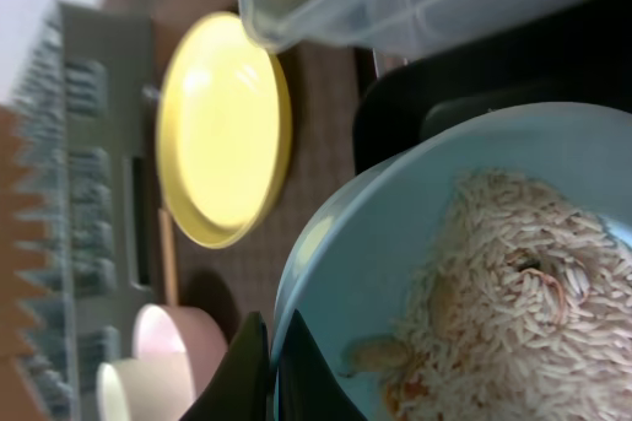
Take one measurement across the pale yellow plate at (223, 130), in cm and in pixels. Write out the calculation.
Actual span ≈ 18.0 cm
Edge pixels: (224, 12), (224, 246)
Span in pixels = 246 − 12 = 234 px
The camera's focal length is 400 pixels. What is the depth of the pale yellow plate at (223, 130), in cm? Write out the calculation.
Depth = focal length × actual span ÷ span in pixels = 400 × 18.0 ÷ 234 = 30.8 cm
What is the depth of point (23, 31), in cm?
68.1
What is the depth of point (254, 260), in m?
0.32
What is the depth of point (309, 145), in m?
0.27
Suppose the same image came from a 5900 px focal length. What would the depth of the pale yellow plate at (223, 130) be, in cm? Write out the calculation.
Depth = focal length × actual span ÷ span in pixels = 5900 × 18.0 ÷ 234 = 453.8 cm
